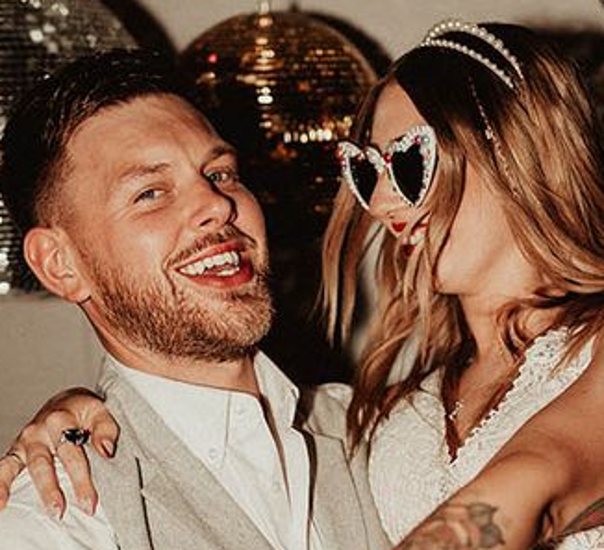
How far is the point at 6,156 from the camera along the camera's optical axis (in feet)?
7.35

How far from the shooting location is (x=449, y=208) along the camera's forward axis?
204 cm

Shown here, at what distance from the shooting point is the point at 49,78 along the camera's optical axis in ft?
7.32

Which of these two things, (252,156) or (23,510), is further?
(252,156)

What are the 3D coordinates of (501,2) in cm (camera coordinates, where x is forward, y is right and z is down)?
(315, 58, -79)

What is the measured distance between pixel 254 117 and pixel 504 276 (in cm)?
68

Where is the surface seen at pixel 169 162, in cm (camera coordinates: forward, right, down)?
(213, -26, -22)

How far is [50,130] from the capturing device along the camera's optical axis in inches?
86.2

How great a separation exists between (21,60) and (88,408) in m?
0.78

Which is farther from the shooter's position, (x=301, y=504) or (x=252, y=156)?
(x=252, y=156)

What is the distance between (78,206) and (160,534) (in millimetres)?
676

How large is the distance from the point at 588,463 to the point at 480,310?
2.71 ft

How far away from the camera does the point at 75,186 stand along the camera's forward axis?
216cm

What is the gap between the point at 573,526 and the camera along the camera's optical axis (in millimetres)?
1368

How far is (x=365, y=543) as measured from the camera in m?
2.04

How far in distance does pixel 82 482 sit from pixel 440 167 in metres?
0.84

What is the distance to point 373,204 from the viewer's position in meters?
2.09

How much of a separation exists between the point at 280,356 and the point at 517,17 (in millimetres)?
1191

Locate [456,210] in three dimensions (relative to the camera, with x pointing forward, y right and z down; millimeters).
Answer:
(2053, 289, -122)

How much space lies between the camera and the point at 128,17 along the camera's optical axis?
344 cm
